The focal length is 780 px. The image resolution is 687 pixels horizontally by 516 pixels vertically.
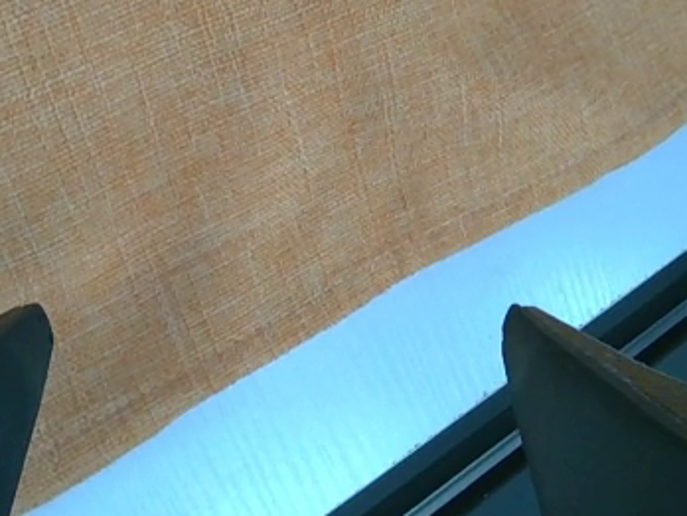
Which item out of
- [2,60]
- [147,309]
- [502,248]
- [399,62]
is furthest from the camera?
[502,248]

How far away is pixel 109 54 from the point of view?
0.716ft

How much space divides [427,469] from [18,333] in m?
0.22

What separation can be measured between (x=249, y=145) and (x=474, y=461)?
0.553 ft

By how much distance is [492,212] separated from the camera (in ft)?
0.93

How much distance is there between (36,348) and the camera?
140mm

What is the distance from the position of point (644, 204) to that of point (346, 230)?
159 mm

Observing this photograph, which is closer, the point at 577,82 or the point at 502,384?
the point at 577,82

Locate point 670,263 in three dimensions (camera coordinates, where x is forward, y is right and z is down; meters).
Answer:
(0.368, 0.150, 0.002)

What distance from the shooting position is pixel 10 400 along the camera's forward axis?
0.416 ft

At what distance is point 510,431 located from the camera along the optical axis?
33.6 centimetres

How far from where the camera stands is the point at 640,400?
0.10 m

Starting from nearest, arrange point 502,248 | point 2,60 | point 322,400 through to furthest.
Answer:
point 2,60, point 322,400, point 502,248

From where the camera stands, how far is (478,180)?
0.918 ft

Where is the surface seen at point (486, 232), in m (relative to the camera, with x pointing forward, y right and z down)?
(0.285, 0.051, -0.009)

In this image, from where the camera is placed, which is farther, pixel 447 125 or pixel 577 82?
pixel 577 82

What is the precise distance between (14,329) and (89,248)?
99mm

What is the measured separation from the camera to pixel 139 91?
0.738 feet

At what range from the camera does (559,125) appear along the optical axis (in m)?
0.29

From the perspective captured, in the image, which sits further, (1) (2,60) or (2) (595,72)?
(2) (595,72)

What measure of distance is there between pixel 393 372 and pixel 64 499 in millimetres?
125

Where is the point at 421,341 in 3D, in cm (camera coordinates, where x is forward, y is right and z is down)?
(29.9, 2.9, 3.1)

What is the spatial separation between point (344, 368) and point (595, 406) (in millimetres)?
177
